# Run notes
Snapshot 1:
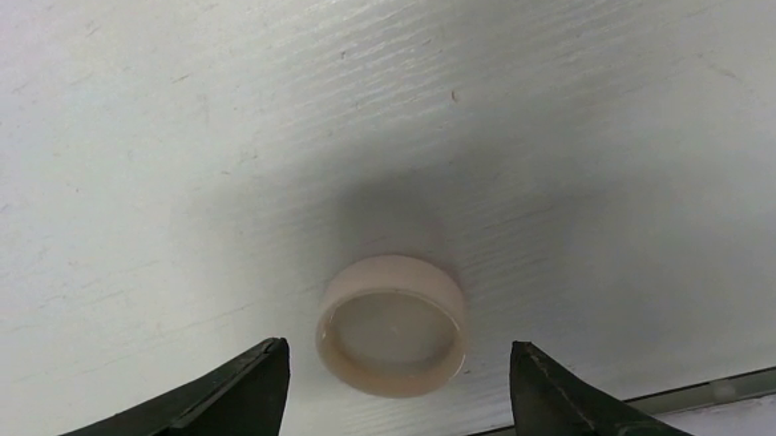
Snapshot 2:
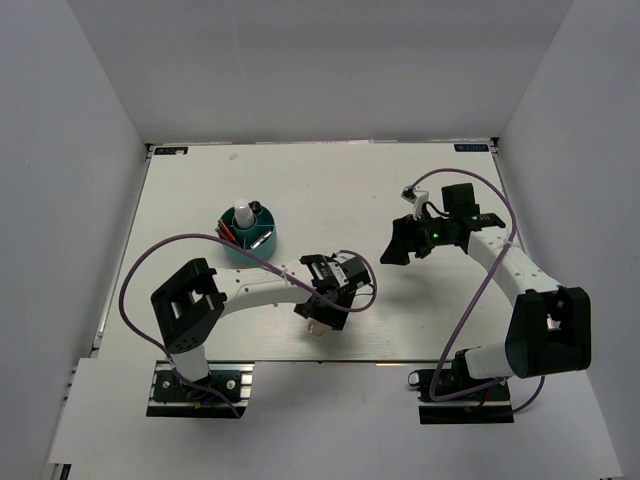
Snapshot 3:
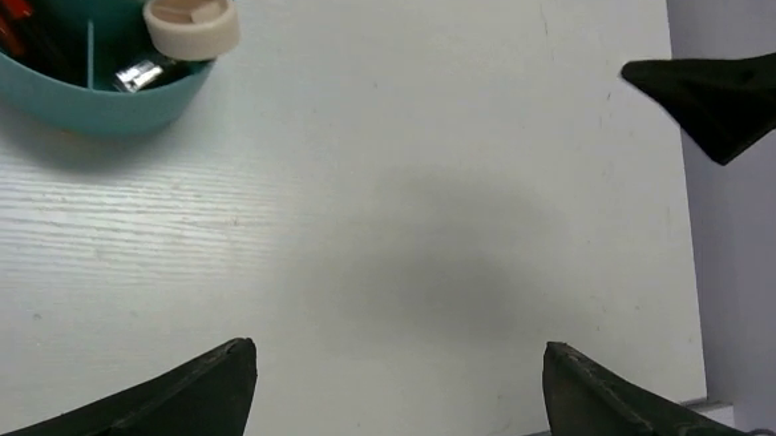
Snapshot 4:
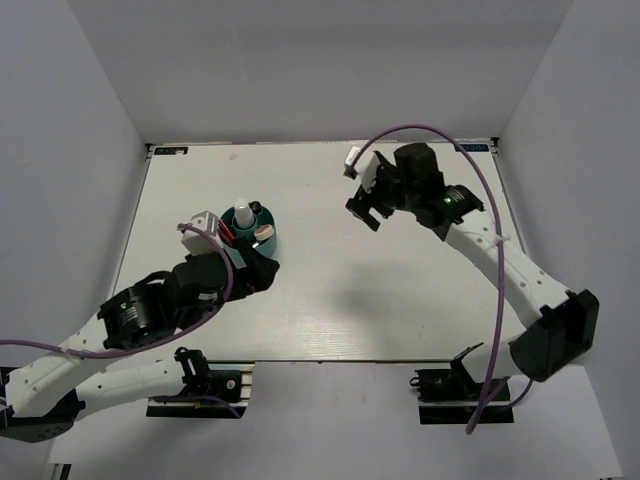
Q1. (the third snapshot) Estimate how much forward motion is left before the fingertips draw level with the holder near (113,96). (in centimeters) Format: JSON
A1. {"estimate_cm": 17.6}

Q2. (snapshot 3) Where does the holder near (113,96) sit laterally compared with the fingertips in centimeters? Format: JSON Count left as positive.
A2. {"left_cm": 15.9}

